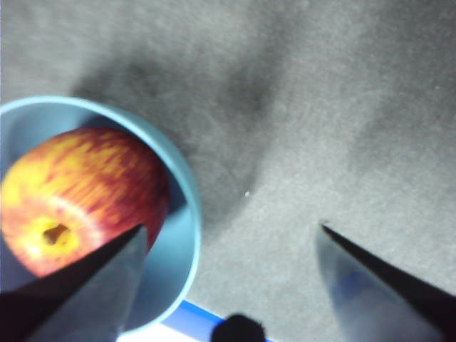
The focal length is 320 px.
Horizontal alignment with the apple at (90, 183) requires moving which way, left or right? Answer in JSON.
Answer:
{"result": "left"}
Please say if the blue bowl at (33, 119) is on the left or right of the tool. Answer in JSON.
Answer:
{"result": "left"}
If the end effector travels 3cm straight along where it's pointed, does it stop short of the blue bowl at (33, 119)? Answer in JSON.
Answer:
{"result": true}
